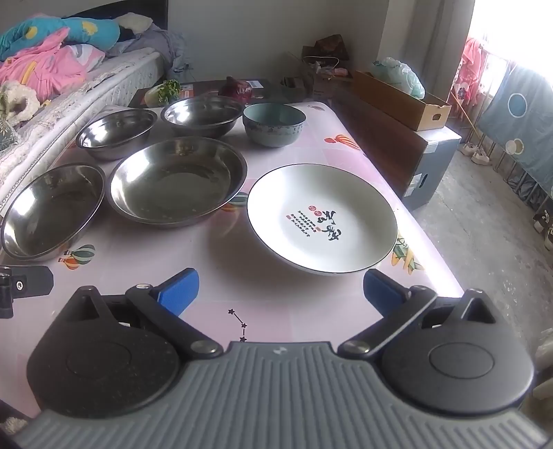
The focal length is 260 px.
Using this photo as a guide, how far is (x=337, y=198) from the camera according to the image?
0.349m

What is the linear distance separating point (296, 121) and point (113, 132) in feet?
1.190

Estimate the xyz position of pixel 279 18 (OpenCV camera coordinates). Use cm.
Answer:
(-0.2, -140.5, 150.3)

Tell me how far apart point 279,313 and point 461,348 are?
202mm

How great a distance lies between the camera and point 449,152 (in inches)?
37.52

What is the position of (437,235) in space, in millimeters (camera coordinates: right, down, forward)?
(734, 114, 1047)

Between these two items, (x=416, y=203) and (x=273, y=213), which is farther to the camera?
(x=416, y=203)

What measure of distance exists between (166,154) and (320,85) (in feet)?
4.819

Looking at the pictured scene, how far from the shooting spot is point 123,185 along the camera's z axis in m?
0.316

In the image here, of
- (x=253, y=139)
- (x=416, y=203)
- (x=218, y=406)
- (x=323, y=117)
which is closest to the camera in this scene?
(x=218, y=406)

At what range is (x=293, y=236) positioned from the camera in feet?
0.977

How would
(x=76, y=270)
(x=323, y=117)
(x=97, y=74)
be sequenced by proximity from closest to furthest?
1. (x=76, y=270)
2. (x=323, y=117)
3. (x=97, y=74)

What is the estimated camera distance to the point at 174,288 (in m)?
0.099

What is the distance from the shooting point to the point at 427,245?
32.8 cm

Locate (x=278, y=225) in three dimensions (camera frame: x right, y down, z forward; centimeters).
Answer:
(-0.2, 1.7, 30.7)

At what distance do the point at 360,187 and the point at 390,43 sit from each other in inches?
55.66

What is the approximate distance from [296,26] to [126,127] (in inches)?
67.32

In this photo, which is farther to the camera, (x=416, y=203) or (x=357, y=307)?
(x=416, y=203)

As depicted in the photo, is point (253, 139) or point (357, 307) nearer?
point (357, 307)

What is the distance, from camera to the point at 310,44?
166.6cm

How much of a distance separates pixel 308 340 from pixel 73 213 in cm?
34.7

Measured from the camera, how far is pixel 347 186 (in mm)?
353

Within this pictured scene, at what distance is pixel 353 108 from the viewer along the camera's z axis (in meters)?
1.076
